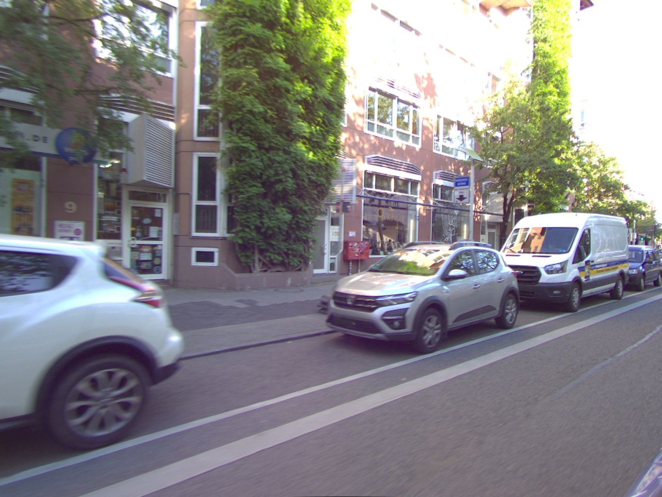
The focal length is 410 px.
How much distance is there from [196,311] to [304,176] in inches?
216

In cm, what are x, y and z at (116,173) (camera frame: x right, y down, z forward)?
(-602, -202, 1174)

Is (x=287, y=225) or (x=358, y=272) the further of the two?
(x=287, y=225)

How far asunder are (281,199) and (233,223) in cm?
156

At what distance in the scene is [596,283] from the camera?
10.2m

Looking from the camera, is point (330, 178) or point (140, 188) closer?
point (140, 188)

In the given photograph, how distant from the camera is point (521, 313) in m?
9.00

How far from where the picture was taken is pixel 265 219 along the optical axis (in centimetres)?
1183

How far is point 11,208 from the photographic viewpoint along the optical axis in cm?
1008

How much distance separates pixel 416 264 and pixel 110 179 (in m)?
9.27

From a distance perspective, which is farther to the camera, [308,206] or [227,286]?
[308,206]

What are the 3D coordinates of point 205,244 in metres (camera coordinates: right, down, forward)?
(-3.56, -0.13, 11.83)

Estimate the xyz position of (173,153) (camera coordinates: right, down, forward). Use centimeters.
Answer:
(-461, -269, 1218)

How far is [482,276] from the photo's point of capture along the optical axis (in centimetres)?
687

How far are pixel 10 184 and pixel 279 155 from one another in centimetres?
648

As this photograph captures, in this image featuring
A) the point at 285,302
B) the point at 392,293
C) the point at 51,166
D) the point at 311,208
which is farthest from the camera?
the point at 311,208

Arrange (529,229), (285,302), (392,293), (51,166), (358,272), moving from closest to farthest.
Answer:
1. (392,293)
2. (358,272)
3. (285,302)
4. (51,166)
5. (529,229)

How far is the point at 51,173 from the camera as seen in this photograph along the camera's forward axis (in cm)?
1043

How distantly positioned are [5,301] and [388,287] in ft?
13.5

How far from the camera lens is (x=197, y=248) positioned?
11.9 meters

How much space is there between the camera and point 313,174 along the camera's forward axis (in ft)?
42.0

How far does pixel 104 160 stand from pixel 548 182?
20.4 m

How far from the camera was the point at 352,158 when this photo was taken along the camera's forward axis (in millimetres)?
15148
